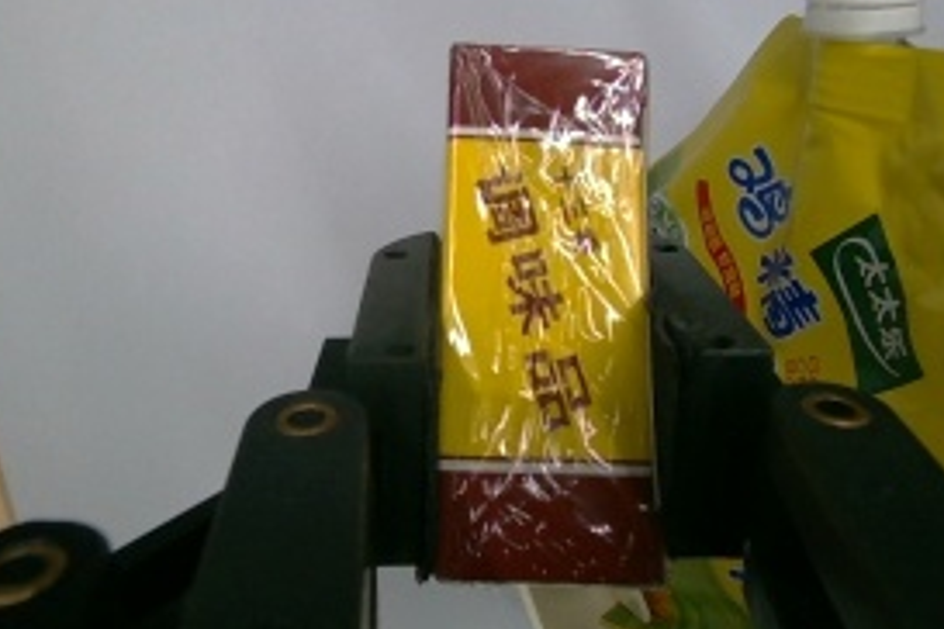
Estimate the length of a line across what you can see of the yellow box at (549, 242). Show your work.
Physical size: about 6.4 cm
Opposite edges: (549, 50), (549, 578)
Apparent size = 578 - 50 = 528 px
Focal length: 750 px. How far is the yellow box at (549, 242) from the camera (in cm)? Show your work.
Distance from the camera = focal length * physical size / apparent size = 750 * 6.4 / 528 = 9.1 cm
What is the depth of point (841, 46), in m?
0.144
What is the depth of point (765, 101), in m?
0.184
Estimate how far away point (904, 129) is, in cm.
13.7
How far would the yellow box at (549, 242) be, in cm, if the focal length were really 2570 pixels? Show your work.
Distance from the camera = focal length * physical size / apparent size = 2570 * 6.4 / 528 = 31.2 cm
